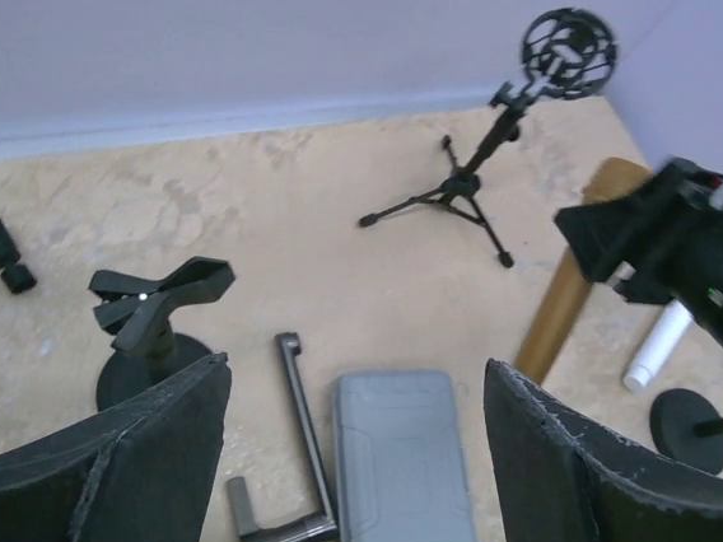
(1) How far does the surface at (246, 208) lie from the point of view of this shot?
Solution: 61.5 centimetres or so.
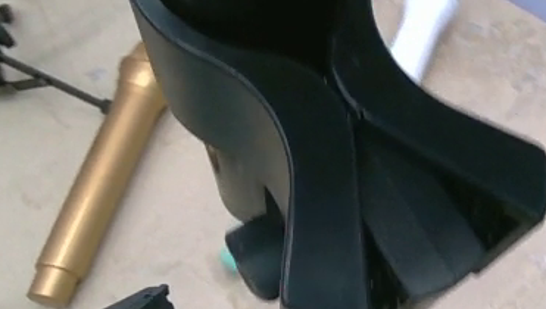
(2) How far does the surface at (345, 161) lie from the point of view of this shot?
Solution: 10.8 centimetres or so.
